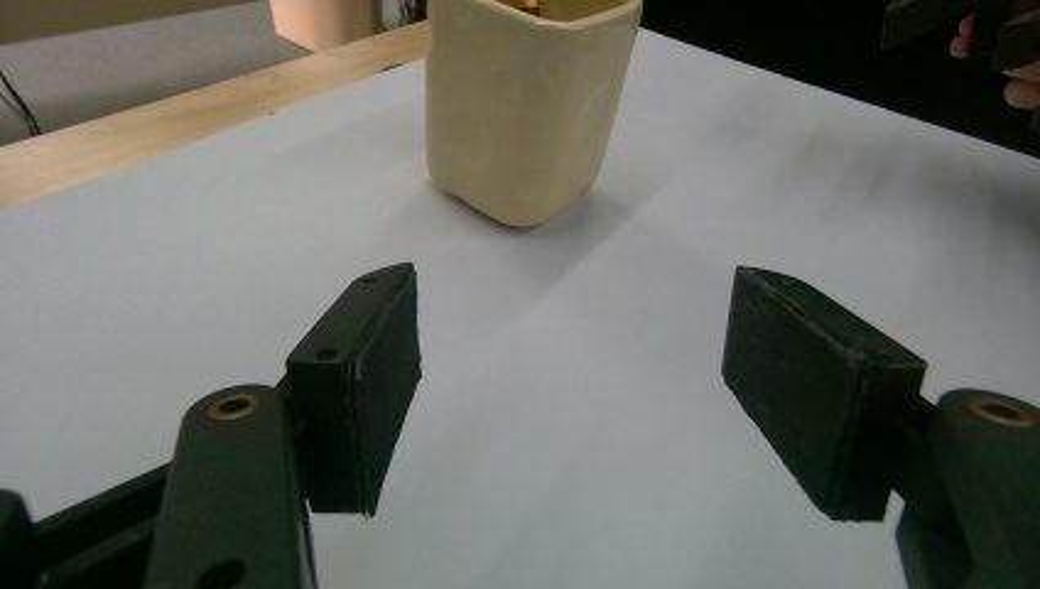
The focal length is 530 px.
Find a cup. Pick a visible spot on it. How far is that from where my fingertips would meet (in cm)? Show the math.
Where the fingertips would meet: pixel (568, 325), depth ~ 11.2 cm
Cup: pixel (528, 104), depth ~ 23.4 cm
Ahead = object depth - fingertip depth = 23.4 - 11.2 = 12.2 cm
Right of the fingertips ~ -0.6 cm
Down from the fingertips ~ -9.0 cm
Straight-line distance = sqrt(ahead**2 + right**2 + down**2) = sqrt(12.2**2 + (-0.6)**2 + (-9.0)**2) = 15.2 cm
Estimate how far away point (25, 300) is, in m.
0.218
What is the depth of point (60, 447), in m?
0.176
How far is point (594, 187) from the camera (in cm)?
33.2
